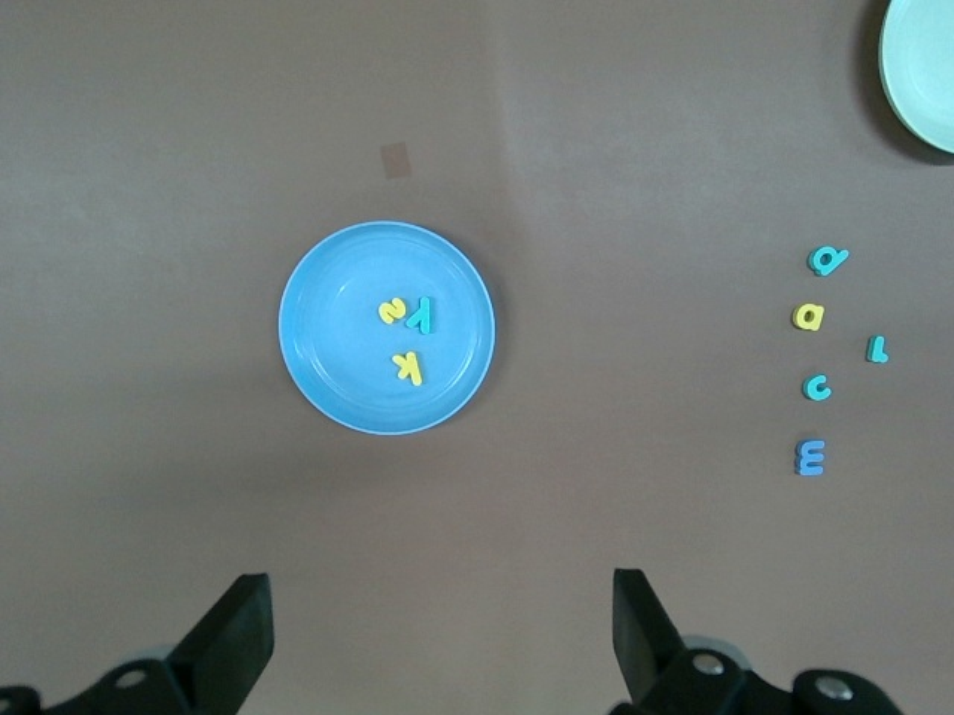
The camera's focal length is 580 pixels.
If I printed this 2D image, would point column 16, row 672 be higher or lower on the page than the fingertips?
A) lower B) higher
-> A
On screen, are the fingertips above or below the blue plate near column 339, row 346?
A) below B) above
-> A
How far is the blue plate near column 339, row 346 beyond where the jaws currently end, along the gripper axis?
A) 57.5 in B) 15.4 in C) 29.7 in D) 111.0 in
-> B
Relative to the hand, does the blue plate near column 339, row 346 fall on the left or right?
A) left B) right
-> A
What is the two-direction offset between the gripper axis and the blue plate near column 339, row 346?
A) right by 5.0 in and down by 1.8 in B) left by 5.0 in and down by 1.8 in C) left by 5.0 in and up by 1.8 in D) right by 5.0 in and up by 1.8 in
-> C
